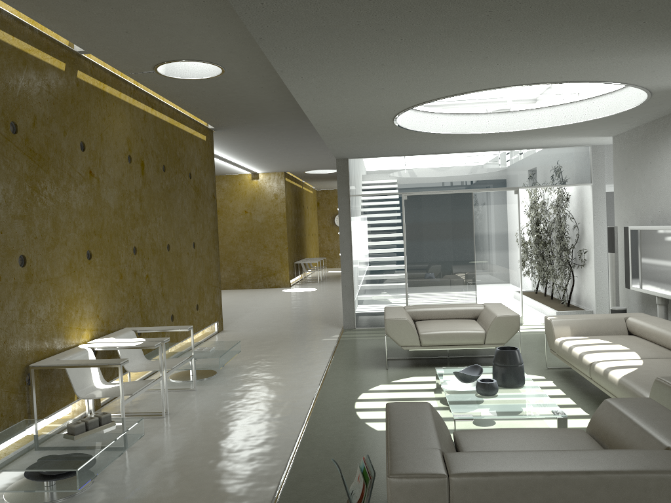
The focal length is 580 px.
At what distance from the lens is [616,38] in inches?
144

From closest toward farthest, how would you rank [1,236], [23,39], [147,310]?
[1,236] < [23,39] < [147,310]

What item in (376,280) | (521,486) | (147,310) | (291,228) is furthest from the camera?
(291,228)

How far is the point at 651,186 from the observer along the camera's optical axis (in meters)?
6.92

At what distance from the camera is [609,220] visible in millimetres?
9054

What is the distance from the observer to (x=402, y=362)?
22.3 ft

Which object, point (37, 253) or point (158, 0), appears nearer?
point (158, 0)

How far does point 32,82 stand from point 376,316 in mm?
6021

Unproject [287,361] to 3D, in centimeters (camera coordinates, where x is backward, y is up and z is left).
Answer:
(-712, -135, 58)

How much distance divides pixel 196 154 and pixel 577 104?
525cm

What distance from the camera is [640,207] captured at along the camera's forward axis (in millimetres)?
7240

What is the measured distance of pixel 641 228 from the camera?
22.0 feet

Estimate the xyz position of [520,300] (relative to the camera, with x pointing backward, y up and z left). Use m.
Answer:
(-8.99, -0.77, -2.86)

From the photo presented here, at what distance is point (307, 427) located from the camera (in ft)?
15.4

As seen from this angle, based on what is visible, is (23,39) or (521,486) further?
(23,39)

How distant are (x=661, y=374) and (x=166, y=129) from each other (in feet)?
20.0

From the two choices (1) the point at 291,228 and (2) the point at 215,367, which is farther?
(1) the point at 291,228

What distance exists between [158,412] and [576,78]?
4.54 m

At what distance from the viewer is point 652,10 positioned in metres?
3.18

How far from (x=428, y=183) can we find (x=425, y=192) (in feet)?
0.51

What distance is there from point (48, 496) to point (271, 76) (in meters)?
4.57

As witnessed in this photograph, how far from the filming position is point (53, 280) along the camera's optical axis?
4785mm

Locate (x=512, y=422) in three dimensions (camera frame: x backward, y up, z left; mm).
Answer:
(-4593, -1349, -1401)
